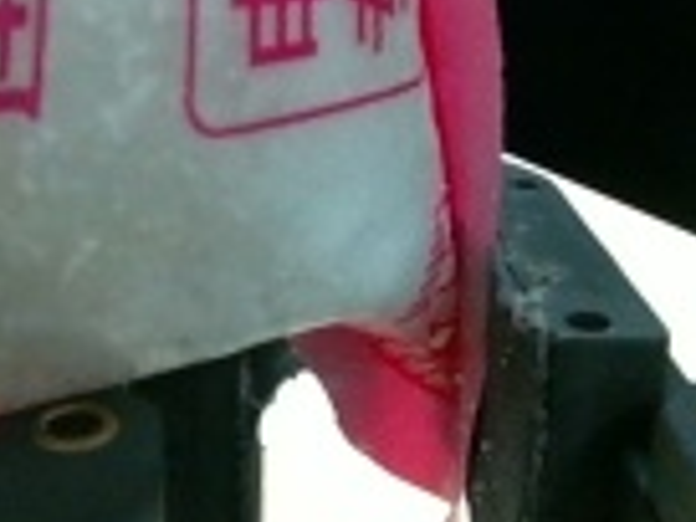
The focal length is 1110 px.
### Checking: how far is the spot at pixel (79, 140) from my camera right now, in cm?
Its depth is about 7 centimeters.

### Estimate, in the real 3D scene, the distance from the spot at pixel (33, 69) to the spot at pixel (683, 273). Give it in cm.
roughly 29 centimeters

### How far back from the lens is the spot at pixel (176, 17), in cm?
It's roughly 7 centimeters from the lens.

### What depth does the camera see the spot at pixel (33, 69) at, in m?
0.06 meters from the camera.

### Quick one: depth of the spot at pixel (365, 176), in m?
Depth: 0.08 meters.

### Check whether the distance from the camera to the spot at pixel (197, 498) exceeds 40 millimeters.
Yep.

